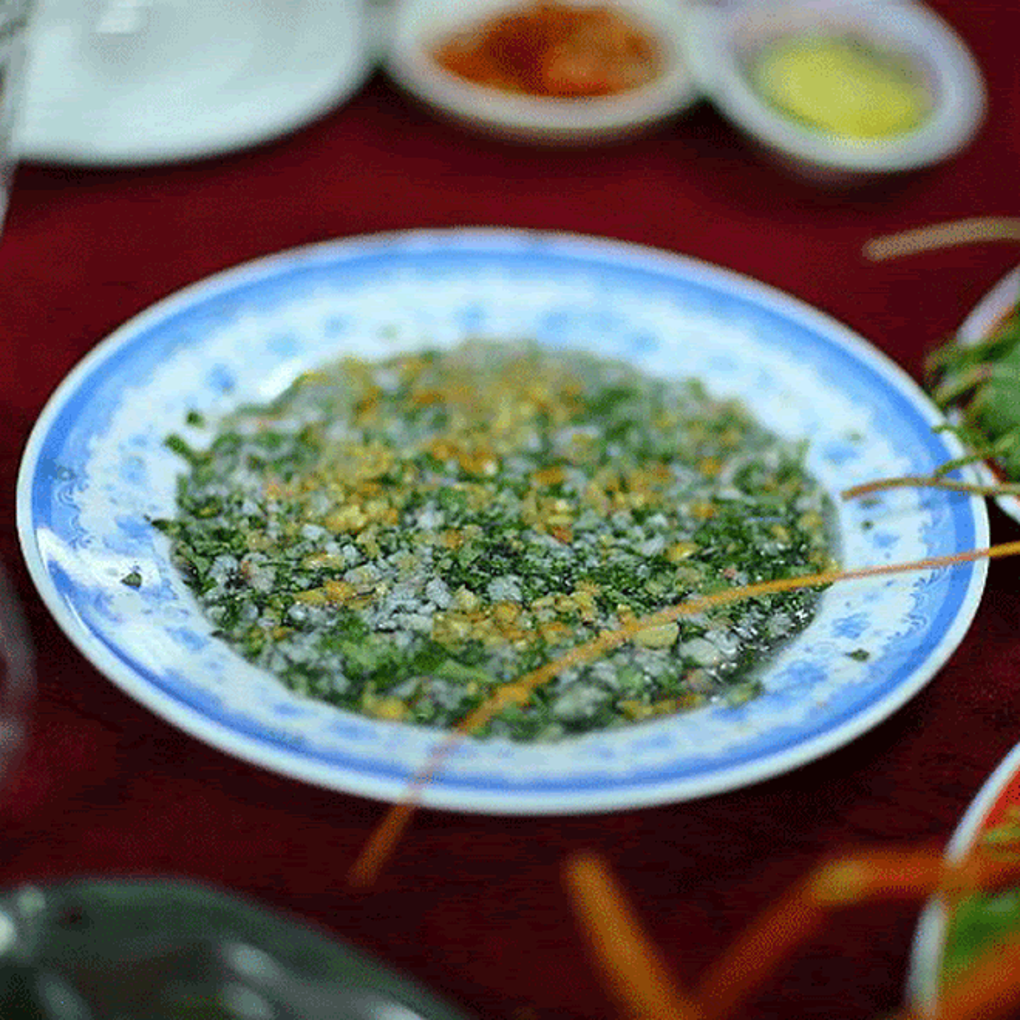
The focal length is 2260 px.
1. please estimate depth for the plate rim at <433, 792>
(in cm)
Roughly 47cm.
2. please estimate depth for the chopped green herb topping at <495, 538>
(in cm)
Roughly 55cm.
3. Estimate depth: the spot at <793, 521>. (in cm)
Roughly 57cm.
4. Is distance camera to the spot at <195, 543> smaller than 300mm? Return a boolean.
False
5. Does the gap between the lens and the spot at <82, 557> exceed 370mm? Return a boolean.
True
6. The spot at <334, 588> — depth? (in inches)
Roughly 21in.
